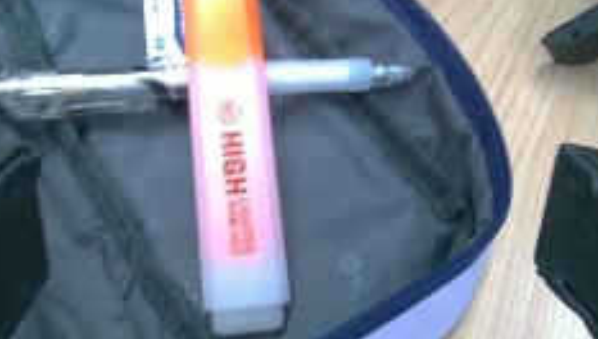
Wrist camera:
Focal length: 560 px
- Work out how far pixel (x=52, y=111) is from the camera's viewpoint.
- 18.0cm
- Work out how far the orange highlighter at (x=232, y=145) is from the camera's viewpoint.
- 16.6cm
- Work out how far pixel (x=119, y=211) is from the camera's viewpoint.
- 17.9cm
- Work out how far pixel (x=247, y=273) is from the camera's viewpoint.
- 15.8cm
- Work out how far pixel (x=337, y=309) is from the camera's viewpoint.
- 16.8cm
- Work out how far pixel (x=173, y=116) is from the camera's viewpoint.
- 19.7cm
